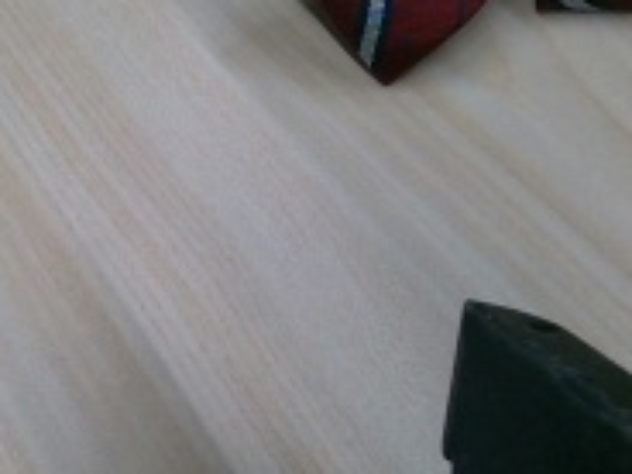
How far from the camera would you say the surface at (561,290) is? (Unit: inches) Digits only.
6.5

The surface at (565,259) is how far from the surface at (561,290)? (Unit: inches) Digits only.
0.3

please estimate depth for the surface at (310,228)
(Unit: inches) Digits only.
6.4

Tell me the distance from the camera to the surface at (290,166). (Unit: inches) Digits only.
6.6

From the camera, how far is the surface at (565,259)? (Unit: inches) Digits only.
6.6

The surface at (22,235) is how far from the camera? (Unit: inches) Digits only.
5.9

